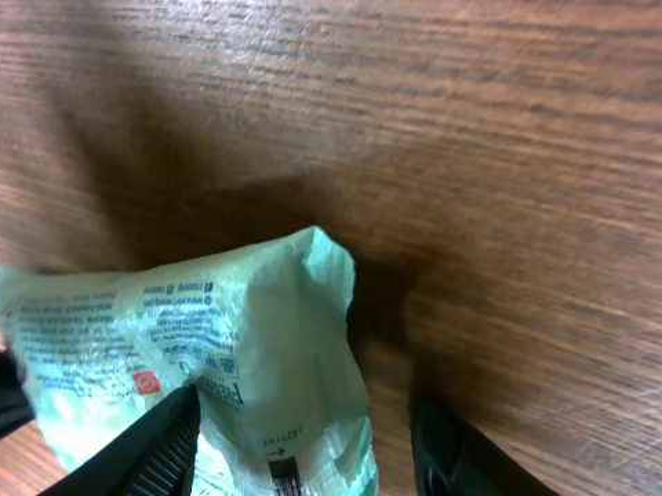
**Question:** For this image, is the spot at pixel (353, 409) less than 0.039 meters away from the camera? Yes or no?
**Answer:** No

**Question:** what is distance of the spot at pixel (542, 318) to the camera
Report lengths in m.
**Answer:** 0.081 meters

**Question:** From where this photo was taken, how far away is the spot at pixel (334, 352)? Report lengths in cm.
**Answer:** 8.6 centimeters

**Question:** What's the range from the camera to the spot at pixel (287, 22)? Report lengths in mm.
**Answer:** 82 millimeters

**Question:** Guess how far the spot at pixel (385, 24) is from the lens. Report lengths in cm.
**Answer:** 7.5 centimeters

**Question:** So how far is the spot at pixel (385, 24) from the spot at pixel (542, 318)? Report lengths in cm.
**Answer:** 5.8 centimeters

